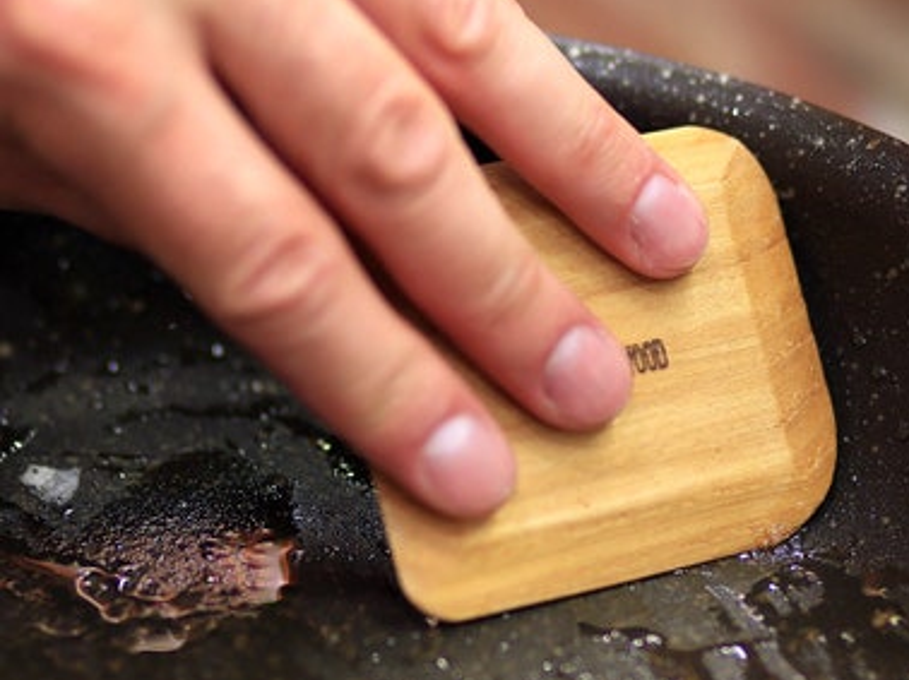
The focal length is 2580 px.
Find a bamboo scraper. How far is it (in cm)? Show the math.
Position in the image: (676, 426)
Endpoints: (470, 618), (782, 224)
Span in pixels = sqrt((782 - 470)^2 + (618 - 224)^2) = 503 px
Real span: about 7.3 cm
Distance = focal length * real span / span in pixels = 2580 * 7.3 / 503 = 37.4 cm
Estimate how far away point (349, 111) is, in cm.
33.3
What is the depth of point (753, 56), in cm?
50.1
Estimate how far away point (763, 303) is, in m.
0.377
